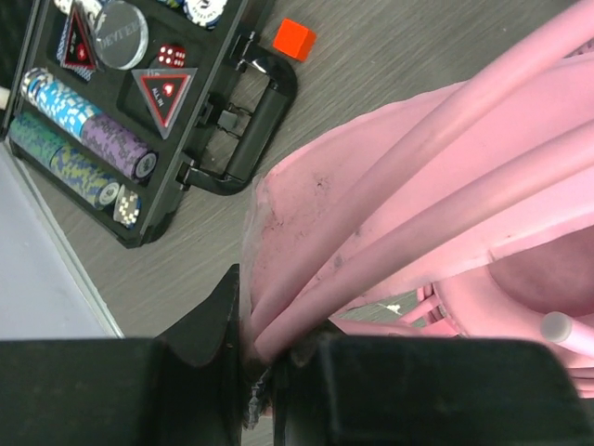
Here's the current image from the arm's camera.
Ignore everything else; how wide is the orange cube in mm?
=> 32 mm
how far away is the orange cube from the camera in this shot
Measure in mm.
=> 336 mm
